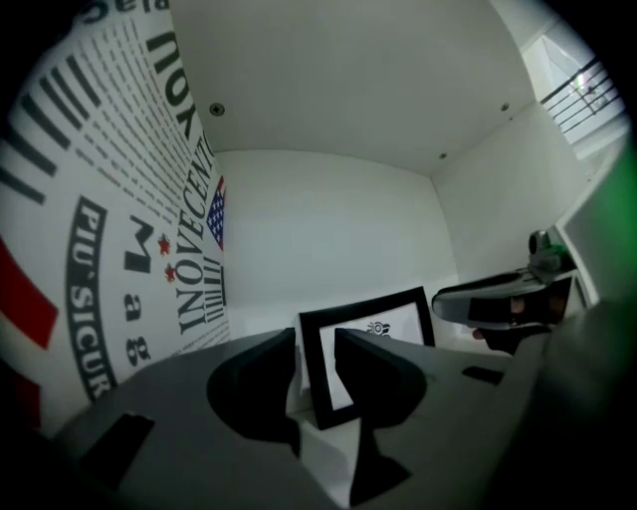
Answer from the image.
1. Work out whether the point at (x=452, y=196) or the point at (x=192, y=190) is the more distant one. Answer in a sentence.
The point at (x=452, y=196) is farther.
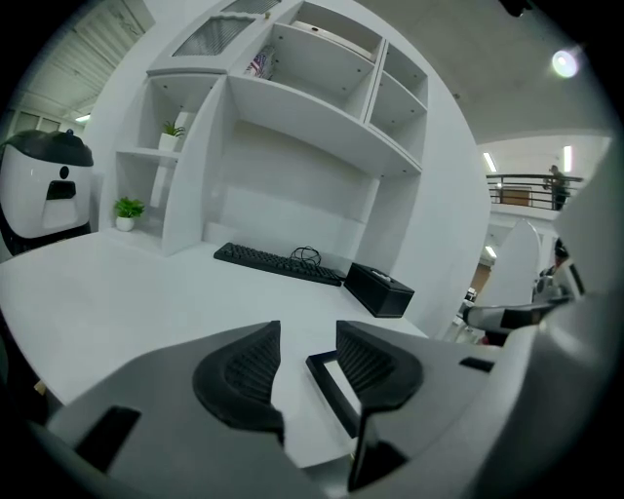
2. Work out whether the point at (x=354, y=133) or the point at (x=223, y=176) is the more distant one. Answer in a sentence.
The point at (x=223, y=176) is farther.
